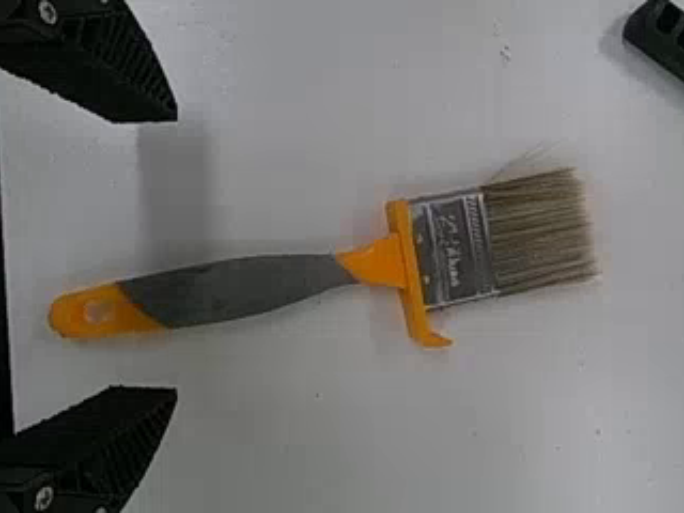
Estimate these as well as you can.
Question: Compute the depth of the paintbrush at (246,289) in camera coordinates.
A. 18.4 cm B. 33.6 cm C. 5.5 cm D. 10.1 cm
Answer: A

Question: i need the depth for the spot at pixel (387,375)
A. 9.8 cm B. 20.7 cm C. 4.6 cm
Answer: B

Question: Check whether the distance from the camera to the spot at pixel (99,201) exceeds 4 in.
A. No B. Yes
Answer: B

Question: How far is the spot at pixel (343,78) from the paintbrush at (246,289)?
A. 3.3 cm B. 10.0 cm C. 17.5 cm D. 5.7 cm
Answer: B

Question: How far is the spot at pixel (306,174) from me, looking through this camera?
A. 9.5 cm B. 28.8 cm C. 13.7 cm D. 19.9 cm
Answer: D

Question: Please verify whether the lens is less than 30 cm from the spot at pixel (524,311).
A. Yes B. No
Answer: A

